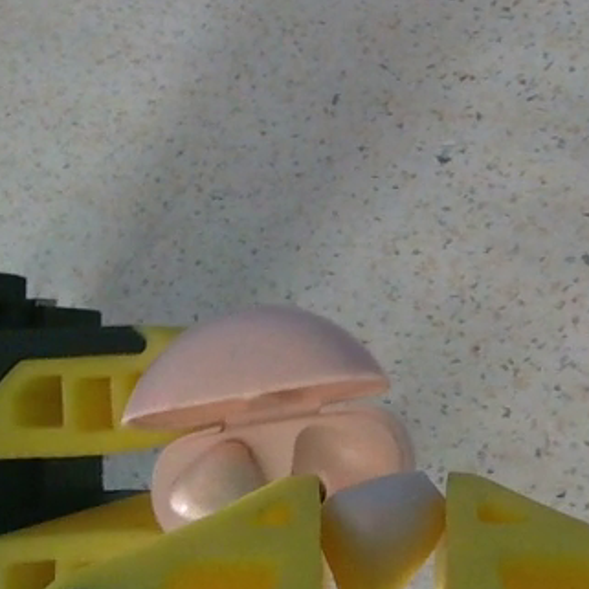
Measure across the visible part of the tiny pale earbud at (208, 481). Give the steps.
True span ≈ 1.6 cm
Edge pixels: (169, 503), (253, 457)
Span in the image = √((253 − 169)² + (503 − 457)²) = 96 px
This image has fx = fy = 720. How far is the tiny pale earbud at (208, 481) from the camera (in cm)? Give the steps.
Distance from the camera = focal length × true span ÷ span in the image = 720 × 1.6 ÷ 96 = 12.0 cm
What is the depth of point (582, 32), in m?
0.269
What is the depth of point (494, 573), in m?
0.067
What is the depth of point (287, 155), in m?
0.332
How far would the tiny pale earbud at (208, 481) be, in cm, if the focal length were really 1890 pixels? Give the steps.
Distance from the camera = focal length × true span ÷ span in the image = 1890 × 1.6 ÷ 96 = 31.5 cm
